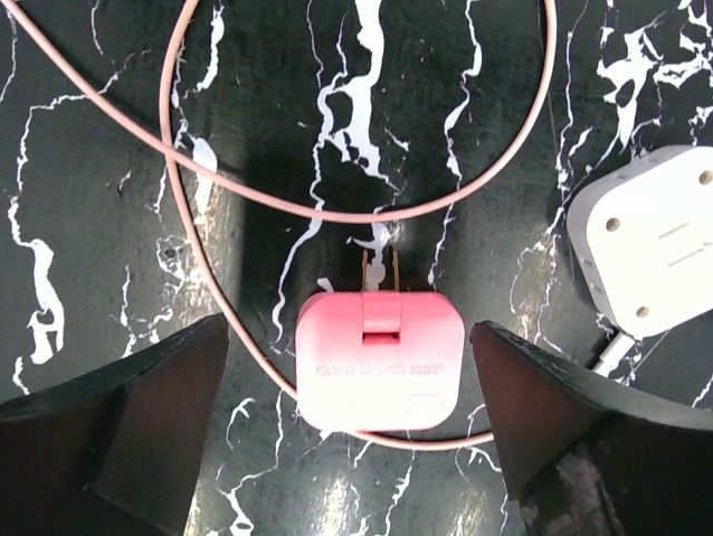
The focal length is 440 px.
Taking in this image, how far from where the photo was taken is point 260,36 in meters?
0.148

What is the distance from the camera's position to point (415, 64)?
0.505 feet

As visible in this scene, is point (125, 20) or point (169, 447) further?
point (125, 20)

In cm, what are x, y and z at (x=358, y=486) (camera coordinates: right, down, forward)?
(0.1, 10.4, 20.5)

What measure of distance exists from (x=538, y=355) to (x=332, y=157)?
98 millimetres

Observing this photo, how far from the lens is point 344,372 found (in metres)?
0.167

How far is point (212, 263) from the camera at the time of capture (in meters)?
0.170

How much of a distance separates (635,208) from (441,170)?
0.071 m

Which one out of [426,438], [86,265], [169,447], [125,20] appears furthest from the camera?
[426,438]

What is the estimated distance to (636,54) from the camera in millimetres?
157

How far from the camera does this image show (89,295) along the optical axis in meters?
0.170

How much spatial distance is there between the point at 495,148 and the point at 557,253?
5.1 centimetres

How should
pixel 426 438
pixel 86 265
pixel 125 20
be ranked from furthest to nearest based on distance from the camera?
pixel 426 438
pixel 86 265
pixel 125 20

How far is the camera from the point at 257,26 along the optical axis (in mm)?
147

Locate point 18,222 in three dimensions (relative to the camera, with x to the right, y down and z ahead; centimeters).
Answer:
(-12.5, -1.7, 16.1)

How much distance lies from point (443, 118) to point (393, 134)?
0.019 meters

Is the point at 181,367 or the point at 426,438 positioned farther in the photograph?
the point at 426,438

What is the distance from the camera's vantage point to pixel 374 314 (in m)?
0.163

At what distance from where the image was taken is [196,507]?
0.665 feet

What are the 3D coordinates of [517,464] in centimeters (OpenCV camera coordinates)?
(4.1, 5.0, 11.0)

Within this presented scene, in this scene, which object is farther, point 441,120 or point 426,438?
point 426,438

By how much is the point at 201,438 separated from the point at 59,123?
11.9 cm

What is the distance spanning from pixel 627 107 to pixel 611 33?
27 mm
